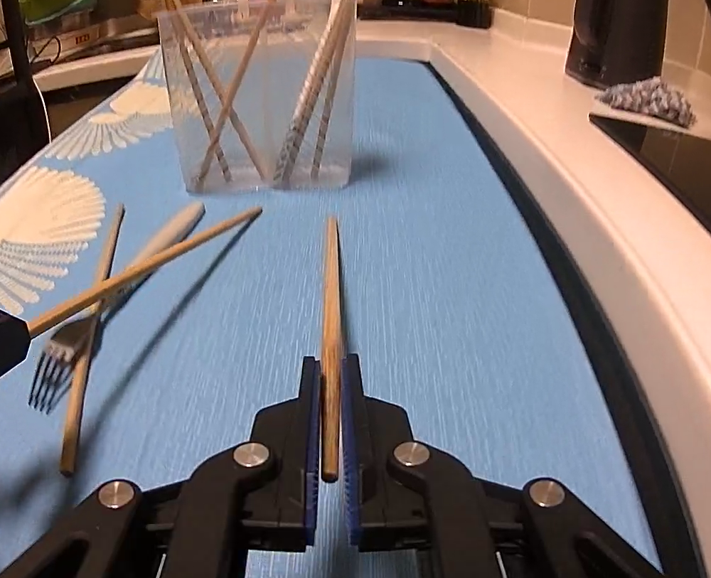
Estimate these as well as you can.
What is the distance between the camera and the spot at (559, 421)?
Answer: approx. 0.186 m
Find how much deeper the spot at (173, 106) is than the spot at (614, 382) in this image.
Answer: approx. 0.106 m
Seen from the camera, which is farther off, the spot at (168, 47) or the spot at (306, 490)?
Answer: the spot at (168, 47)
